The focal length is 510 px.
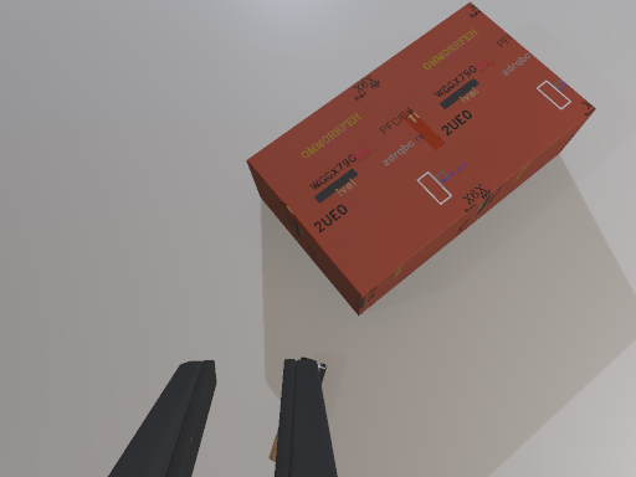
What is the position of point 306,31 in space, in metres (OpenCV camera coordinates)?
(-0.010, -0.177, 0.436)

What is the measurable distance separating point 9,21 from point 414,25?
359 millimetres

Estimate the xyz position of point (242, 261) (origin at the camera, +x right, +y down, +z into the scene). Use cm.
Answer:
(-5.5, 1.7, 37.1)

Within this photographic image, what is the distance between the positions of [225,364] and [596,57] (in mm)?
378

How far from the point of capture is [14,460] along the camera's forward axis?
333 mm

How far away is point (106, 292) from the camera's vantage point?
368mm

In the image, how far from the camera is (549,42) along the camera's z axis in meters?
0.420

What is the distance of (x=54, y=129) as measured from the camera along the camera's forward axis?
16.36 inches

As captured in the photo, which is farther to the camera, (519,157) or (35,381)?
(35,381)

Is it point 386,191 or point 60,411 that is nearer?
point 386,191

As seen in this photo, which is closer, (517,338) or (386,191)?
(386,191)

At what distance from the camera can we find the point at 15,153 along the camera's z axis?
1.345ft

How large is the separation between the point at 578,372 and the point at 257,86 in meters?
0.319

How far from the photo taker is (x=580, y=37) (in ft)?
1.379

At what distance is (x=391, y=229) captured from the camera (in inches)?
12.16

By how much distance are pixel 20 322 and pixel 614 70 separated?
49.4 centimetres

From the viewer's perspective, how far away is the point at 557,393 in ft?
1.085
